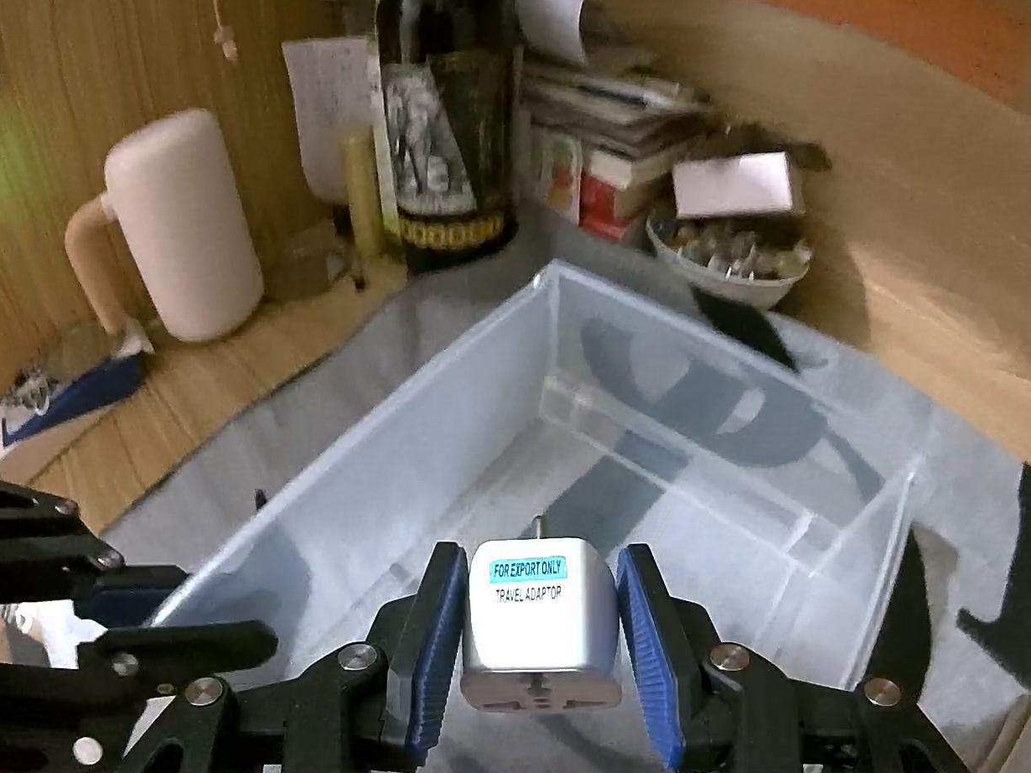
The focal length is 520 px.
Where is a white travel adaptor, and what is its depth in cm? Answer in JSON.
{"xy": [540, 633], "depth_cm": 9.5}
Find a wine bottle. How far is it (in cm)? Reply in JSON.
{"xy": [442, 20], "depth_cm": 18.9}
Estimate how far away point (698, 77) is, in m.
0.288
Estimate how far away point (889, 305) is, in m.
0.298
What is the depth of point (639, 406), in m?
0.224
